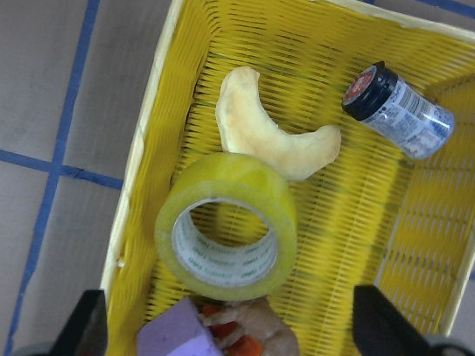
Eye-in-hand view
Side to side, the width of the tape at (219, 271) is about 107 mm.
